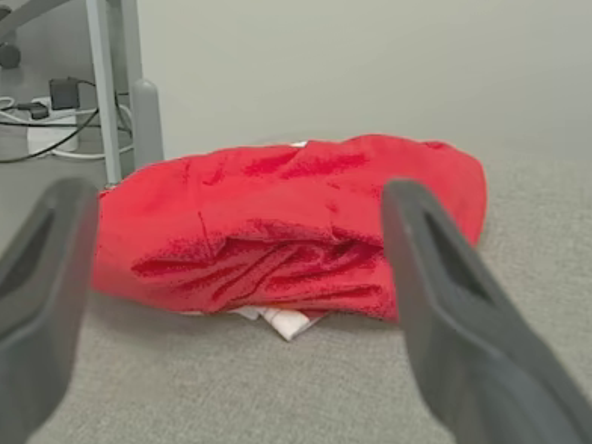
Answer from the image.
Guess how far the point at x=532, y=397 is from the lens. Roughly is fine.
From the viewpoint of this photo, the point at x=532, y=397 is 7 cm away.
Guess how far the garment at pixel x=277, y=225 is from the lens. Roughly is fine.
From the viewpoint of this photo, the garment at pixel x=277, y=225 is 32 cm away.
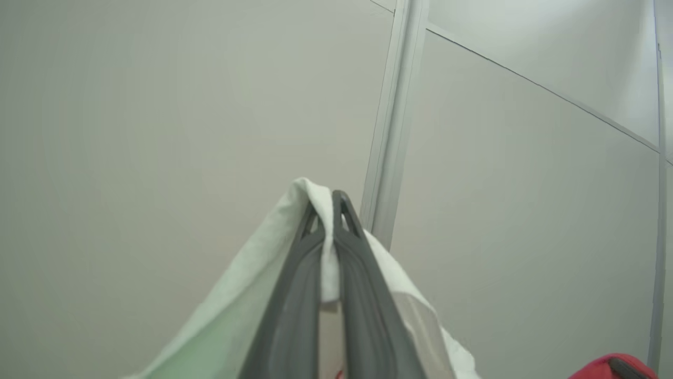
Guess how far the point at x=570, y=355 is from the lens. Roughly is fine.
From the viewpoint of this photo, the point at x=570, y=355 is 62 cm away.
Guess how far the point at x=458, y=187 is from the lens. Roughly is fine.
From the viewpoint of this photo, the point at x=458, y=187 is 56 cm away.
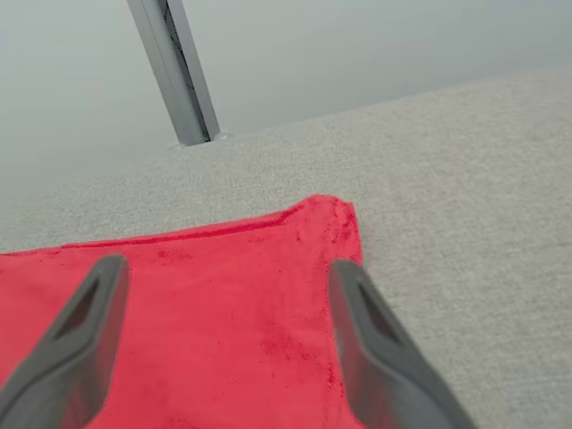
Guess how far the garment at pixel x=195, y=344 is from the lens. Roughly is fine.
From the viewpoint of this photo, the garment at pixel x=195, y=344 is 22 cm away.
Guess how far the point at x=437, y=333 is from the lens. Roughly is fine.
From the viewpoint of this photo, the point at x=437, y=333 is 21 cm away.
